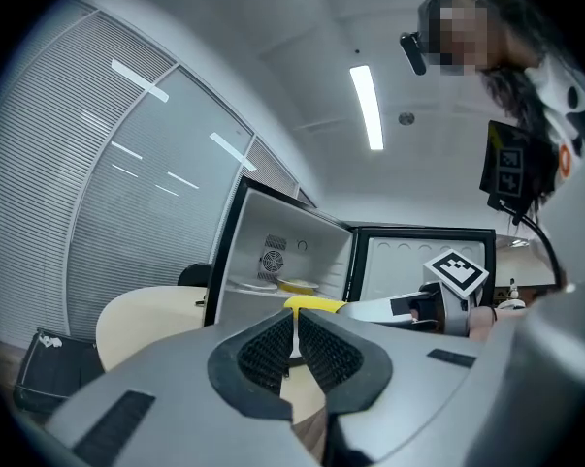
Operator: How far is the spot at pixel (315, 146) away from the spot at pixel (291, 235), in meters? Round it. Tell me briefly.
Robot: The distance is about 2.7 meters.
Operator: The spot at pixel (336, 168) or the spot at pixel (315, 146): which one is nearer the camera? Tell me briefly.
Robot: Looks like the spot at pixel (315, 146).
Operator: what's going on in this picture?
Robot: a gripper's-eye view of an office-like room with a small open fridge holding a few dishes, glass partitions with blinds on the left, and a person with a blurred face leaning in at the right.
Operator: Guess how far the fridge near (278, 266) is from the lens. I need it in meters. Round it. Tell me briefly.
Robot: I'd say 0.6 meters.
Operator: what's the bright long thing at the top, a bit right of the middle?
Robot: a ceiling light
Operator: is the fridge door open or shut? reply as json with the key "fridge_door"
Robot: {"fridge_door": "open"}
